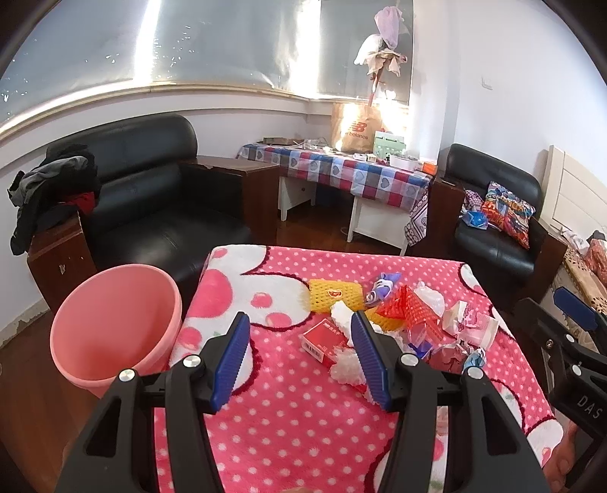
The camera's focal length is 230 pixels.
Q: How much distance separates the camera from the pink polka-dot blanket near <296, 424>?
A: 18.4 centimetres
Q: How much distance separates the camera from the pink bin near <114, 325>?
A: 30.6 centimetres
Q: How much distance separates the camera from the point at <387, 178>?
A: 114.6 centimetres
